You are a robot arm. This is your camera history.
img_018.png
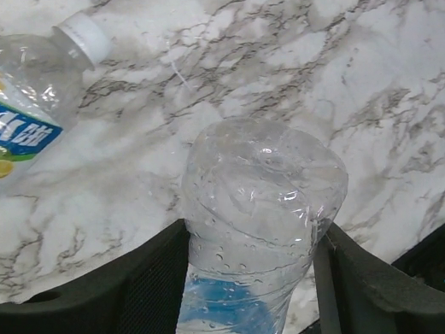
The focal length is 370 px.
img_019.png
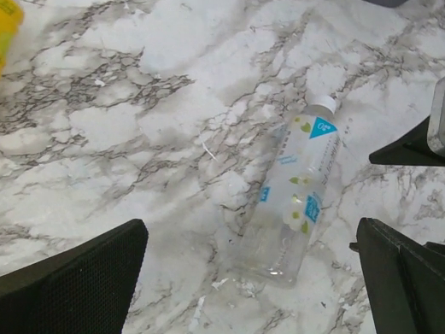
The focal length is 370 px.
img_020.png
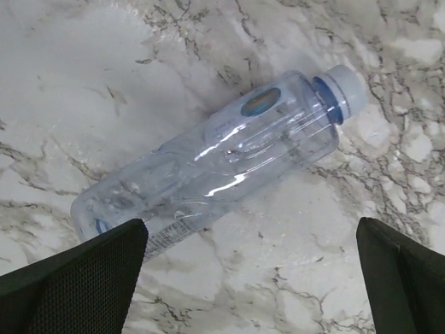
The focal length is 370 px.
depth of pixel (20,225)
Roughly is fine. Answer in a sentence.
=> It's 25 centimetres away.
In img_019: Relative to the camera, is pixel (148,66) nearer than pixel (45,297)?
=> No.
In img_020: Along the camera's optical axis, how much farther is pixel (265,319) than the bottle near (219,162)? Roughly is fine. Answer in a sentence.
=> It's 8 centimetres deeper.
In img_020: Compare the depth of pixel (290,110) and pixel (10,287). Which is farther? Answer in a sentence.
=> The more distant is pixel (290,110).
